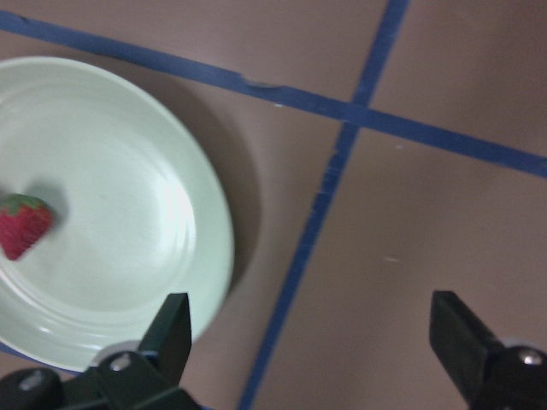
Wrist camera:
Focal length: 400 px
[request] How far left or right of the fingertips is the strawberry, in inches?
[reply] left 6.1 inches
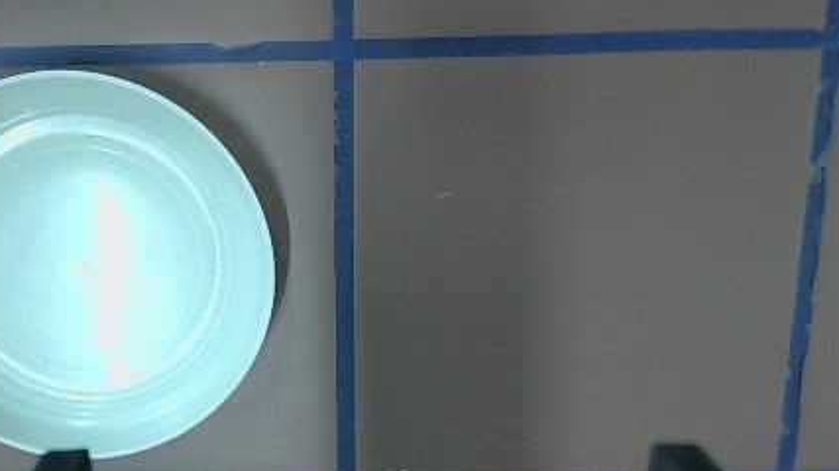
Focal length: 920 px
[request] How far left or right of the fingertips is the plate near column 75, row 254, in inches?
[reply] left 5.3 inches
